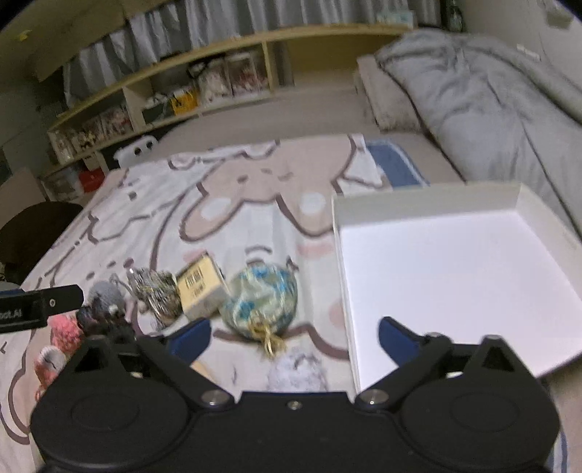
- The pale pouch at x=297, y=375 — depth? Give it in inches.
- About 7.4 in
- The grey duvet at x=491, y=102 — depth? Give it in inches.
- About 17.0 in
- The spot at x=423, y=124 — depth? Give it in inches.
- About 25.1 in
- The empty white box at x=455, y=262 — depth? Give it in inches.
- About 11.2 in
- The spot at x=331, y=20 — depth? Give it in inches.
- About 36.7 in
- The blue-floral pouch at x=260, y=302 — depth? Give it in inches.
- About 10.5 in
